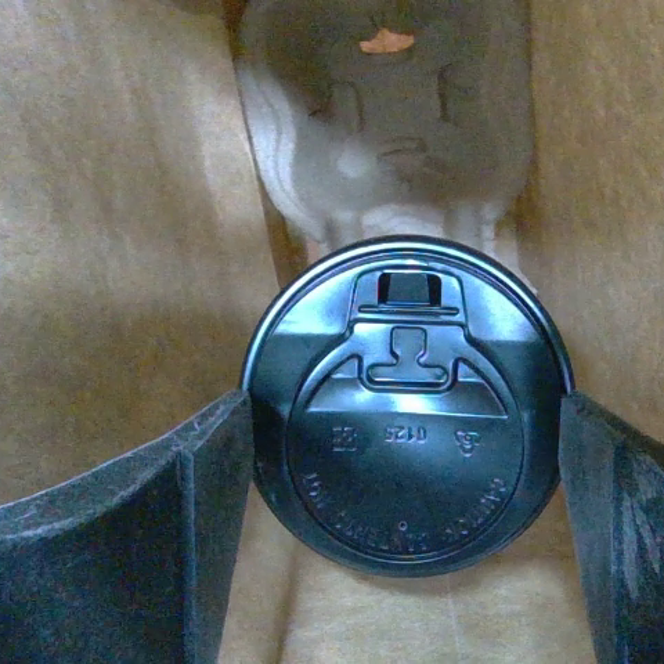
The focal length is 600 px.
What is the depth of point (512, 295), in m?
0.14
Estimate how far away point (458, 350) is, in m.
0.14
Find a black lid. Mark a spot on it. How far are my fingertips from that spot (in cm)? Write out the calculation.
Where the fingertips would meet: pixel (407, 403), depth ≈ 15.0 cm
Black lid: pixel (408, 379), depth ≈ 14.0 cm
Ahead = object depth - fingertip depth = 14.0 - 15.0 = -1.0 cm
Right of the fingertips ≈ 0.0 cm
Down from the fingertips ≈ -0.6 cm
Straight-line distance = sqrt(ahead^2 + right^2 + down^2) = sqrt((-1.0)^2 + 0.0^2 + (-0.6)^2) = 1.2 cm
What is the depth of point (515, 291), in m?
0.14
